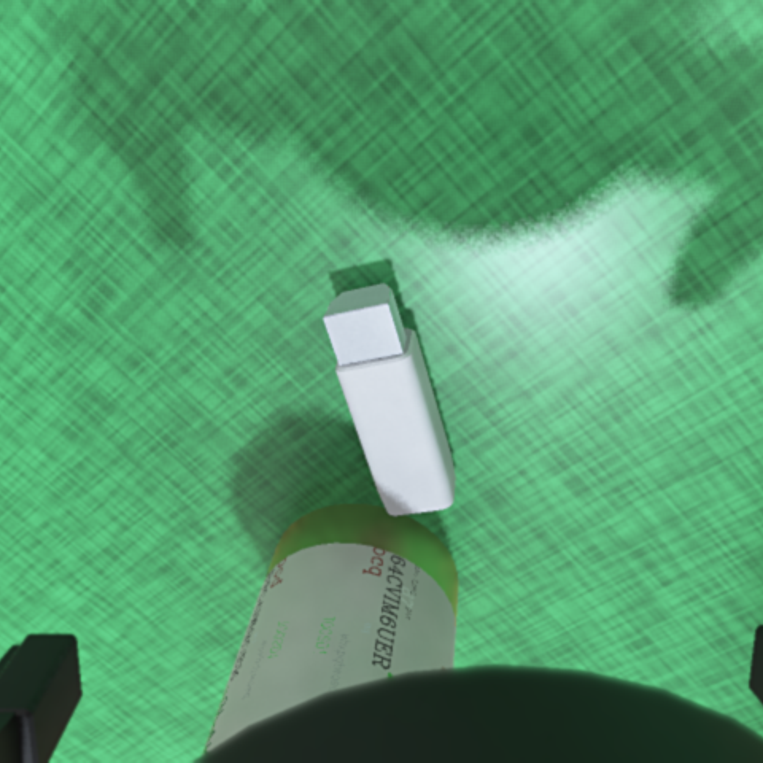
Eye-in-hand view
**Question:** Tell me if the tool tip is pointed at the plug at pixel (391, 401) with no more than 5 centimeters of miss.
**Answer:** yes

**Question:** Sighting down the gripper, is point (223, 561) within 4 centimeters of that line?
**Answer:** no

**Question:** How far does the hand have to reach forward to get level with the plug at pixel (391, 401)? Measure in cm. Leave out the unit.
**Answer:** 6.4

